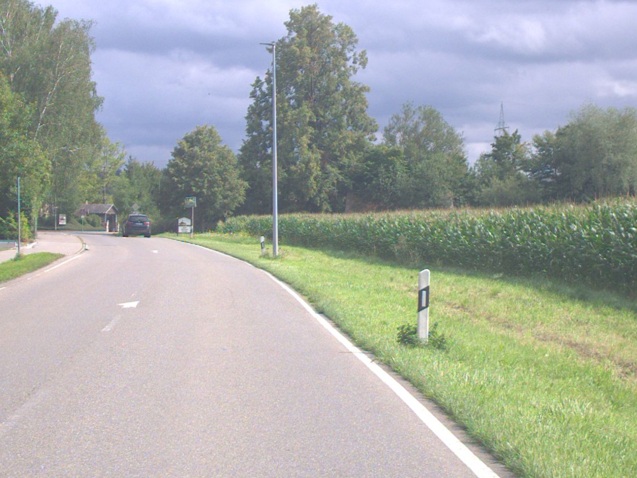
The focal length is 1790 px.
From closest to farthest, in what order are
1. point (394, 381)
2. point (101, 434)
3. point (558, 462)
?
point (558, 462)
point (101, 434)
point (394, 381)

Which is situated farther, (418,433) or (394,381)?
(394,381)

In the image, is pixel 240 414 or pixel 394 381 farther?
pixel 394 381

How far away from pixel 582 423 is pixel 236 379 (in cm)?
458

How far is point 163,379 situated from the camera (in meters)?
16.9

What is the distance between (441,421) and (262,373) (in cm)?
435

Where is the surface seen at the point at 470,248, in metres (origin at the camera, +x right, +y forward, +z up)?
(5.01, 59.60, -0.31)

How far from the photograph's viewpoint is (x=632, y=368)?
20.0 meters

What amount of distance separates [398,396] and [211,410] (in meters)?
1.99

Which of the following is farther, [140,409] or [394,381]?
[394,381]

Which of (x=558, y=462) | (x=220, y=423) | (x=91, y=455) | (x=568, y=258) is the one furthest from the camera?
(x=568, y=258)

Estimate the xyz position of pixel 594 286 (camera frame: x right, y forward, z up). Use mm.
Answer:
(5783, 37757, -988)

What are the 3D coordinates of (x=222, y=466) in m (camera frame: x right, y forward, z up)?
(-0.59, 10.97, -1.38)

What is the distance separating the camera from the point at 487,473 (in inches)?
425

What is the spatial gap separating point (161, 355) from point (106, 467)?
9107 millimetres

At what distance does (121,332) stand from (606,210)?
19787 mm

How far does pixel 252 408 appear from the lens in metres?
14.3

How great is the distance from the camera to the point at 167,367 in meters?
18.5

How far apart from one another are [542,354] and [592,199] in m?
22.4

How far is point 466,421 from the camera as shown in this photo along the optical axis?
1362 cm

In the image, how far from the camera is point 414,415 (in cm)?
1404

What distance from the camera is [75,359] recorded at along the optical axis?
19.1m

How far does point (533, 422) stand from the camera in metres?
12.6
